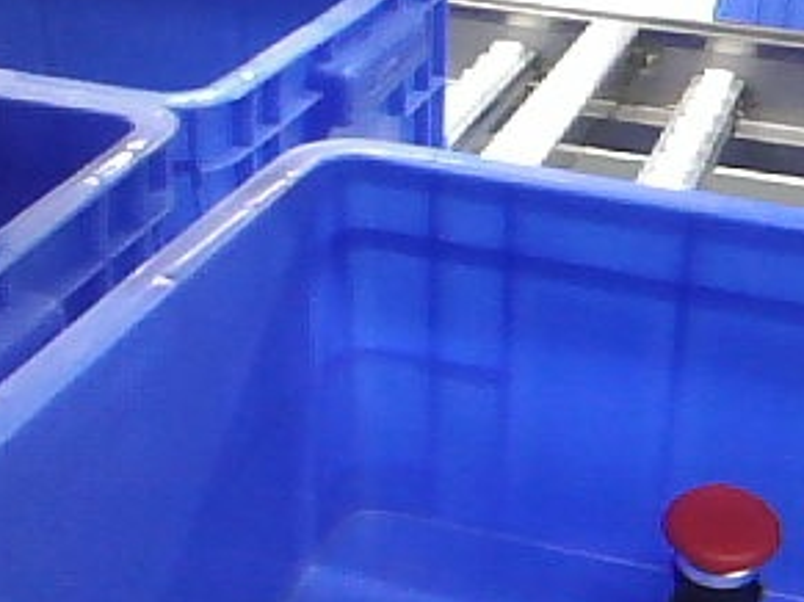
What's the actual width across the single red-capped button? -> 37 millimeters
Could you estimate how far the single red-capped button is from the camera? -> 418 millimeters
How far does the camera sit from the box? -> 344 millimeters
